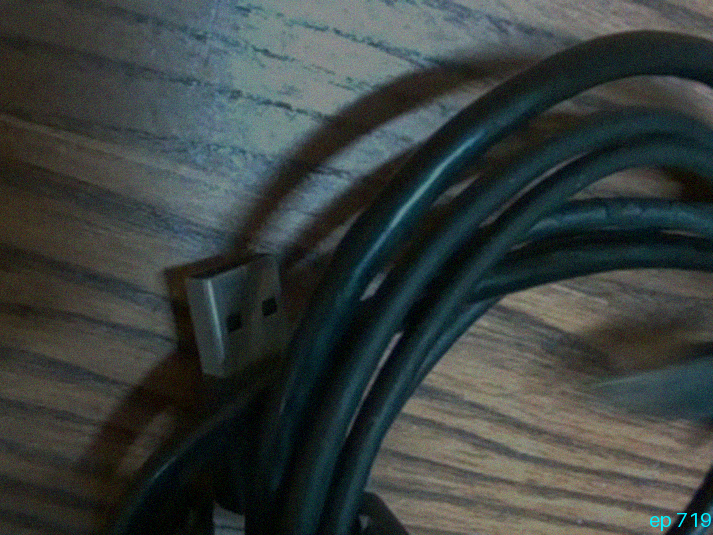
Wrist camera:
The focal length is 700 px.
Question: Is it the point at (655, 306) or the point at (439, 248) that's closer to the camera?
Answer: The point at (439, 248).

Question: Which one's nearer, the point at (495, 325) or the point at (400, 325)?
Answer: The point at (400, 325).

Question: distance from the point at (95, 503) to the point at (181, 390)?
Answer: 1.9 centimetres.

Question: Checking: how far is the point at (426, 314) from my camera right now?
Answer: 8.6 centimetres.

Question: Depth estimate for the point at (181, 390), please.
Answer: 9.0 centimetres.

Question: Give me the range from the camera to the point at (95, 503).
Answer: 8.9 centimetres.

